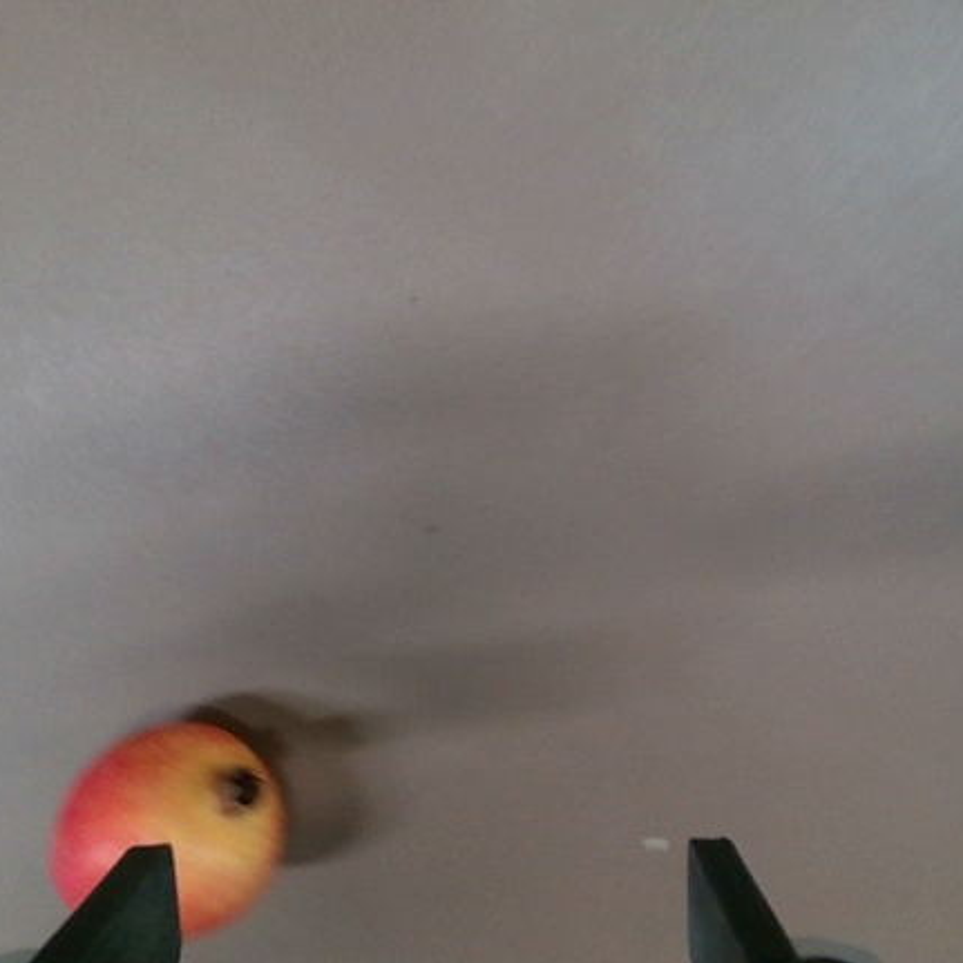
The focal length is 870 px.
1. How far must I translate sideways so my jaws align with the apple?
About 3.5 inches left, I think.
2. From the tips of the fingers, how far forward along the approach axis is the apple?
4.9 inches ahead.
